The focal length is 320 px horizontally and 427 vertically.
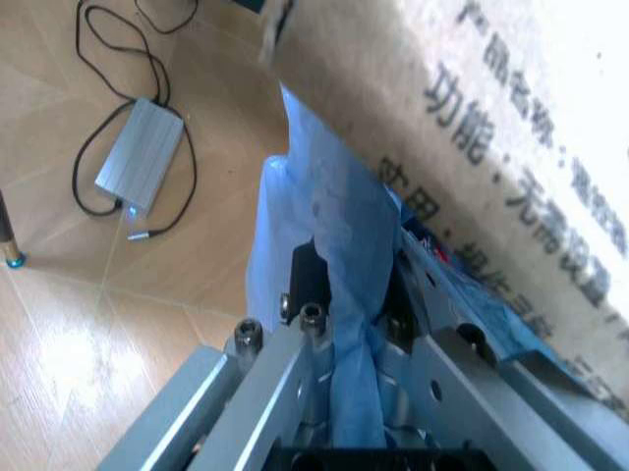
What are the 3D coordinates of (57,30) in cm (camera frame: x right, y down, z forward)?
(-74.7, -45.3, 92.6)

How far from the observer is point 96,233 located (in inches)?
32.25

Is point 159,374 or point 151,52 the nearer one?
point 159,374

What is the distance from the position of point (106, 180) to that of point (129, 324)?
288 mm

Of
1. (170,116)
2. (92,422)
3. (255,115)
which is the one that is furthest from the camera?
(255,115)

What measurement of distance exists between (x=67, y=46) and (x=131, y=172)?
37.2 cm

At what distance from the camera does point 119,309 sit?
79.1 cm

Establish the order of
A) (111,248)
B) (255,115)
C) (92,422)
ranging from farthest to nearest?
(255,115), (111,248), (92,422)

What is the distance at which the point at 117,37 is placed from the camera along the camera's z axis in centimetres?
99.5

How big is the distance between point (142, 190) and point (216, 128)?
0.966ft

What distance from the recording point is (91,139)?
0.878m

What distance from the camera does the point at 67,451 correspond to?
67.6 cm

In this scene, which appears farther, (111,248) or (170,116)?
(170,116)

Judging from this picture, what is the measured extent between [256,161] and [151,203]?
1.110 feet

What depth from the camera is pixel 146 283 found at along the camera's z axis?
2.727ft

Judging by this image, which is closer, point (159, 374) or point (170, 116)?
point (159, 374)

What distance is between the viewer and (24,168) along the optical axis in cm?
79.6

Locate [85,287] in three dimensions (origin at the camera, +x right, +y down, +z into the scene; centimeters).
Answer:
(-55.7, 9.4, 77.6)

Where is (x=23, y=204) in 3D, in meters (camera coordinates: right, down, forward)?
(-0.709, -0.059, 0.773)

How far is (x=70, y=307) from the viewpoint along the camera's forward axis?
2.469 ft

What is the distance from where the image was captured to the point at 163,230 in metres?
0.885

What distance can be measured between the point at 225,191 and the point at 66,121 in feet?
1.454

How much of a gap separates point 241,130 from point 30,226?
0.597m
